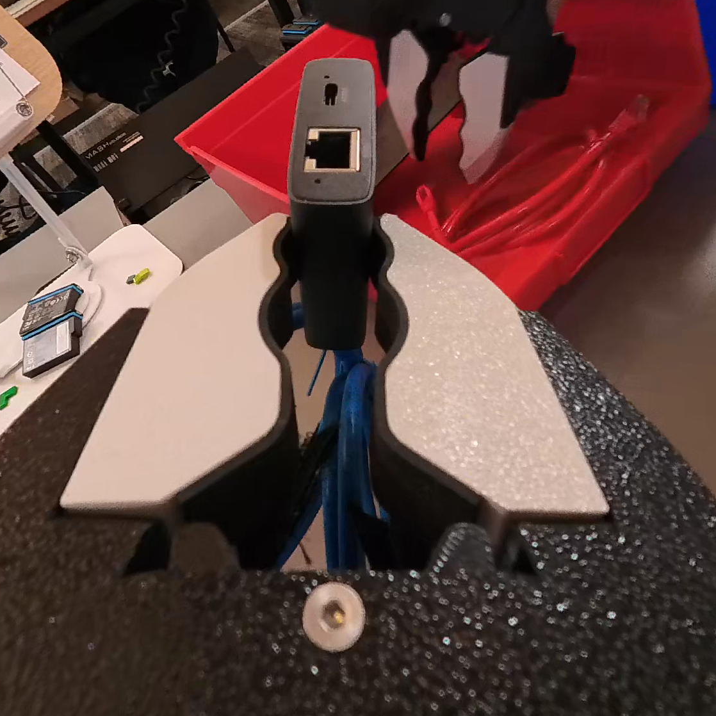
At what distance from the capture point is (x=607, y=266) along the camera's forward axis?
0.30m

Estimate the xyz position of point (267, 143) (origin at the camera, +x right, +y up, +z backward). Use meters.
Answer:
(-0.081, 0.192, -0.425)

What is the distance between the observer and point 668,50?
10.54 inches

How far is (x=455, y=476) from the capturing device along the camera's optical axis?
7.2 cm

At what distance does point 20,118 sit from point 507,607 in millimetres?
484

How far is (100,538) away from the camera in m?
0.06

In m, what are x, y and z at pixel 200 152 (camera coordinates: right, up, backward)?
(-0.117, 0.153, -0.352)

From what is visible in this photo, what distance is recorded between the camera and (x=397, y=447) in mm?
75

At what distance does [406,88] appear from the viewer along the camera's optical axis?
0.28 metres

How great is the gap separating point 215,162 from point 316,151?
0.26 metres

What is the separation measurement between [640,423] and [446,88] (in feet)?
1.00

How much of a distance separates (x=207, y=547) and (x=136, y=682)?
14 millimetres

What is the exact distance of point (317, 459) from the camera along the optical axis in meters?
0.14

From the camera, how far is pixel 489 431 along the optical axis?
0.08 m

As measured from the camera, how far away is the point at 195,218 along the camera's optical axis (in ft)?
1.65

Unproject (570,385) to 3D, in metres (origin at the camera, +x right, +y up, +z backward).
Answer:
(0.032, -0.003, -0.084)
